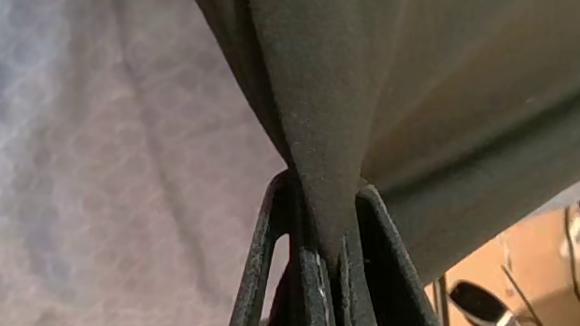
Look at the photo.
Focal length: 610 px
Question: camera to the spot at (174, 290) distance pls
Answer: 195 mm.

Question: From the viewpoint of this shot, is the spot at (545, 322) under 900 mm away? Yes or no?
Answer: No.

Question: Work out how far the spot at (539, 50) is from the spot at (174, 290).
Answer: 137 mm.

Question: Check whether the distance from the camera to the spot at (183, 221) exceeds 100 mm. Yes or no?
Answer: Yes.

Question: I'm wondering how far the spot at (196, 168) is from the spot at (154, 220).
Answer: 20 mm.

